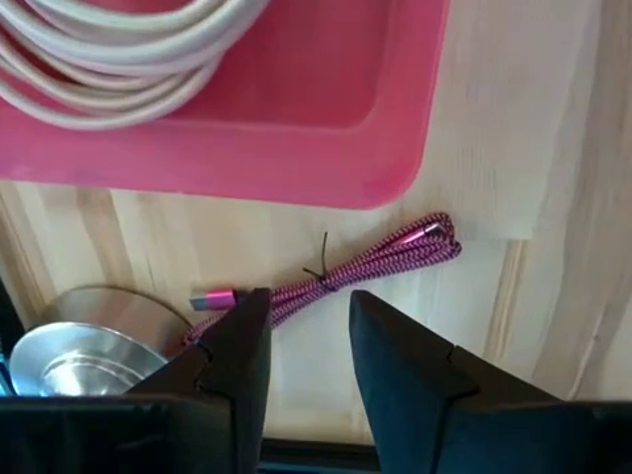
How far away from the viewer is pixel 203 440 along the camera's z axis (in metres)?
0.04

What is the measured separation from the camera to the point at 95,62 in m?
0.15

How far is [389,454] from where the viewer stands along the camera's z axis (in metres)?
0.08

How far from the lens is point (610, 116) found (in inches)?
7.76

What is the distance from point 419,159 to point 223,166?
8.0 centimetres

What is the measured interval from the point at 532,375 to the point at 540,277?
0.07 m

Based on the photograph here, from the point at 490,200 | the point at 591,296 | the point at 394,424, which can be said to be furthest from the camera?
the point at 591,296

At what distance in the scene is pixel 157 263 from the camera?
25.1 centimetres

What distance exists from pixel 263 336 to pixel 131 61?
12.5 centimetres

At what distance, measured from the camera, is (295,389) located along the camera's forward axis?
290 mm

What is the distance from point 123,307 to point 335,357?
5.40 inches

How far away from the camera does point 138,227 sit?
0.24 m

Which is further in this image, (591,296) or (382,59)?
(591,296)

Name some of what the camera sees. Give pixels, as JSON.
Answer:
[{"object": "magenta cable", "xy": [362, 269]}, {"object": "coiled white cable", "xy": [107, 54]}]

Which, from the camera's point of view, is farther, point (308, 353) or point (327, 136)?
point (308, 353)

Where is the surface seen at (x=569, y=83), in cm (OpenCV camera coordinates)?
(10.8, -6.6, 19.2)

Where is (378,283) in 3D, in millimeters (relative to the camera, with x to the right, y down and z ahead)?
(35, 27, 246)

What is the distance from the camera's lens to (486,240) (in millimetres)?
229
